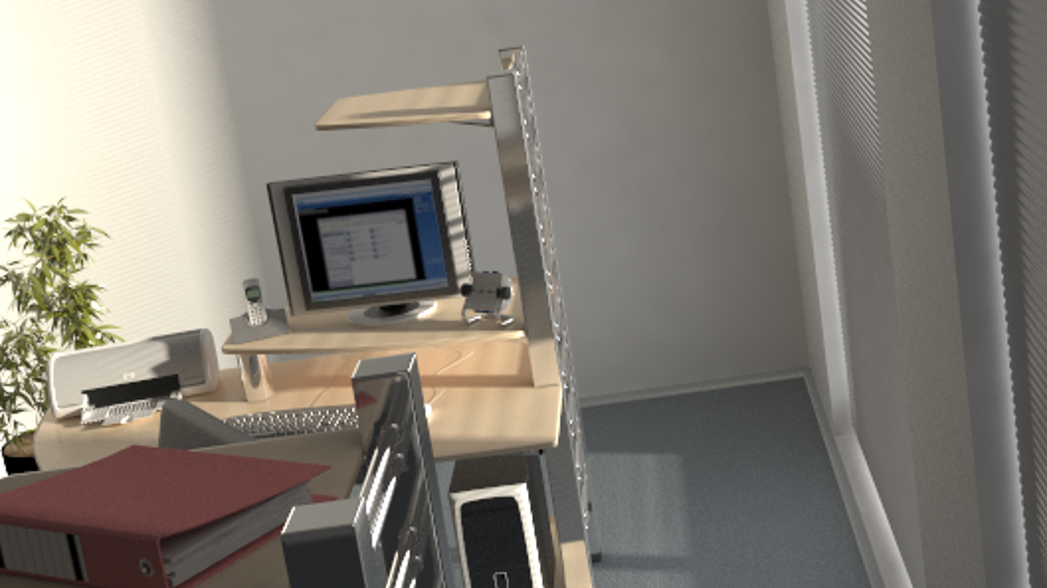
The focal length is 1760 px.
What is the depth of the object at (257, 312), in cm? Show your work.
Edges: (256, 278), (256, 339)
Real size ≈ 17.0 cm
Apparent size = 339 - 278 = 61 px
Depth = focal length × real size / apparent size = 1760 × 17.0 / 61 = 490.5 cm
